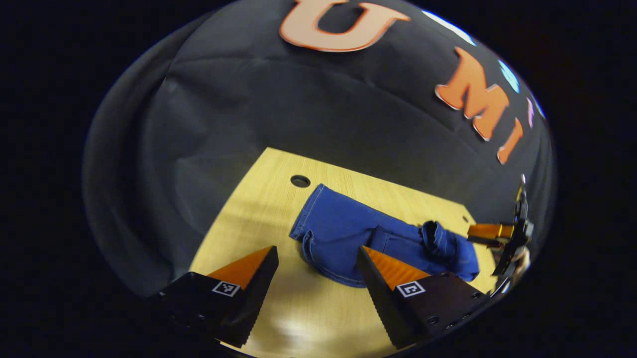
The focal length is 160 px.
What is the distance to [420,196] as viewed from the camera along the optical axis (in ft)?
1.907

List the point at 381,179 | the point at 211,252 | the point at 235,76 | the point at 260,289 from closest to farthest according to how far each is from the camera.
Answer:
the point at 260,289 < the point at 211,252 < the point at 235,76 < the point at 381,179

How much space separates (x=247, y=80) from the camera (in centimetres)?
31.9

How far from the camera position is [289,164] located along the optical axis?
491 mm

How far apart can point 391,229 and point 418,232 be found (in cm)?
10.5

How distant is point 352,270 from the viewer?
0.239m

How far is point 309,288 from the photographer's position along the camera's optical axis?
20.7 cm

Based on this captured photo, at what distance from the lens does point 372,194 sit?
491 mm

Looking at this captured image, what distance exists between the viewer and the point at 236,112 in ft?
1.270

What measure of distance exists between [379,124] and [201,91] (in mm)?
545

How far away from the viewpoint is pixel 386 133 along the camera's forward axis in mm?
441

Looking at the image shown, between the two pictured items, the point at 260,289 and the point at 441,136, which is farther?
the point at 441,136

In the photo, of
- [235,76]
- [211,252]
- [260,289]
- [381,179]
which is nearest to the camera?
[260,289]

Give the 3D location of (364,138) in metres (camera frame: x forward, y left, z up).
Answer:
(0.467, -0.146, 0.155)

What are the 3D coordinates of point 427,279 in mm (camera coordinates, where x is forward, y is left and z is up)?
(62, -68, -68)

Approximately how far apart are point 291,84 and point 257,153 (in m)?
0.289

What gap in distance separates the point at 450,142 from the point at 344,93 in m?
0.420

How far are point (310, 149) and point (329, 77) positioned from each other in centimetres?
27.2

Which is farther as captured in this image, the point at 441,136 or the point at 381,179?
the point at 381,179

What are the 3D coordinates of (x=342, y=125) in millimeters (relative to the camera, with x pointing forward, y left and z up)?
(443, -74, 191)

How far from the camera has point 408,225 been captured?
38.9 cm

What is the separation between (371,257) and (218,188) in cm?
60.0

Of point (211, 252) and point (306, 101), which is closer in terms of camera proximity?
point (211, 252)
